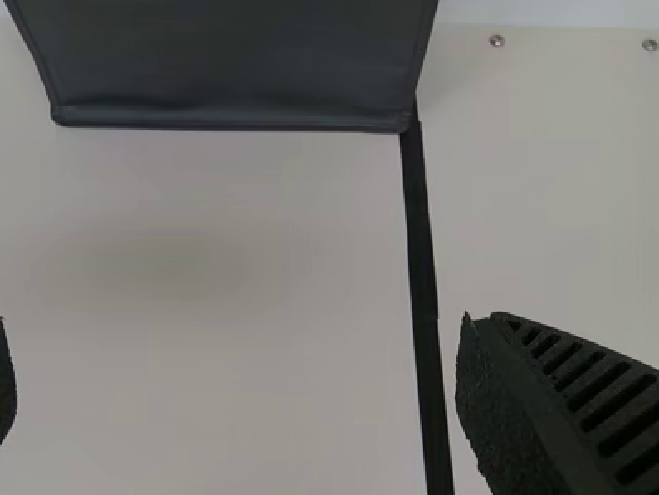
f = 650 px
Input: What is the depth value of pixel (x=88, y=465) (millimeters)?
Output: About 403 mm.
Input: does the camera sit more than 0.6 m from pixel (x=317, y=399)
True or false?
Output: False.
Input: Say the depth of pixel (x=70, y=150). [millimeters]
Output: About 520 mm.
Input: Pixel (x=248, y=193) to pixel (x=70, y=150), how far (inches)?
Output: About 6 in.
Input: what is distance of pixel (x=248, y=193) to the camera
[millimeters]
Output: About 513 mm.
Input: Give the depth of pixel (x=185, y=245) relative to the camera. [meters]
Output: About 0.49 m.
